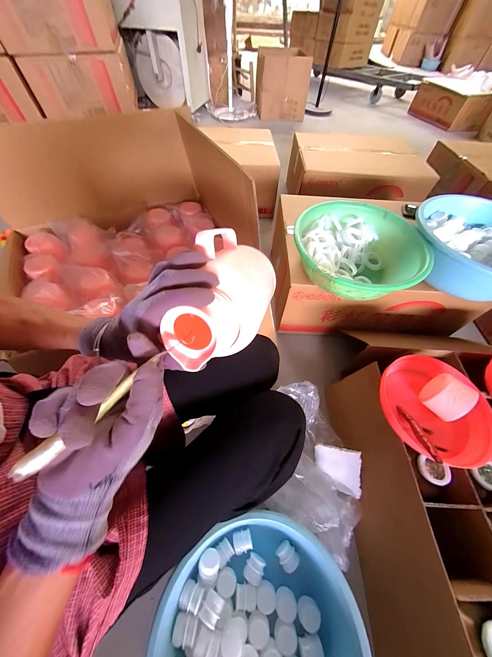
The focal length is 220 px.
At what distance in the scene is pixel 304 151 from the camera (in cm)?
125.8

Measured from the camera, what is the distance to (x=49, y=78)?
49.94 inches

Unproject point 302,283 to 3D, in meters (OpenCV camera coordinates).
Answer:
(0.169, -0.134, 0.672)

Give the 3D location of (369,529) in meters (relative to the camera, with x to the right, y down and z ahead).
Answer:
(0.309, 0.504, 0.559)

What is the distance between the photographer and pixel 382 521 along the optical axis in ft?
1.754

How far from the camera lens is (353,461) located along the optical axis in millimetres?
569

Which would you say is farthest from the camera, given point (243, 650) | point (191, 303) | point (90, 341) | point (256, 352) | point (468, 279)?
point (468, 279)

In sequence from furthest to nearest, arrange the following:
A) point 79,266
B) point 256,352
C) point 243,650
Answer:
point 79,266, point 243,650, point 256,352

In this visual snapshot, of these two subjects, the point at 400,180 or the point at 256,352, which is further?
the point at 400,180

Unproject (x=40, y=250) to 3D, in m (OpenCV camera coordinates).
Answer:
(-0.673, -0.256, 0.732)

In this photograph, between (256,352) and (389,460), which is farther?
(389,460)

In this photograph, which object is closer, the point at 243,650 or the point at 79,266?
the point at 243,650

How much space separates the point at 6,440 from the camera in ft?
0.728

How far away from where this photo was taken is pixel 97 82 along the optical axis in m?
1.334

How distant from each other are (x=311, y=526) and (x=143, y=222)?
1.026 metres

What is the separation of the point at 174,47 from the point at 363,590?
10.847ft

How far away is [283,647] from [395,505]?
1.219 ft

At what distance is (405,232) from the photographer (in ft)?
2.183

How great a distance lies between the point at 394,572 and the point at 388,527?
0.079m

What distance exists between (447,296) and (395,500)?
1.960 feet

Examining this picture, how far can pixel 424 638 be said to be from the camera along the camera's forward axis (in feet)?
1.376

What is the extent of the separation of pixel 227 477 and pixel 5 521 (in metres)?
0.220

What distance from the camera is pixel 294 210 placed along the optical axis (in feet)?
3.096
